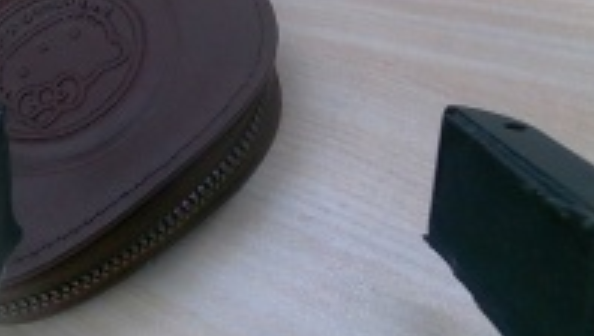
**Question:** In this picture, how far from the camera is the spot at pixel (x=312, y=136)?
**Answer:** 16.8 cm

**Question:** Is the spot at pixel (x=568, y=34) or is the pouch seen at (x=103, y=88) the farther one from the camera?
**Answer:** the spot at pixel (x=568, y=34)

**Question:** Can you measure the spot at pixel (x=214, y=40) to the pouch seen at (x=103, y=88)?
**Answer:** 2.9 cm

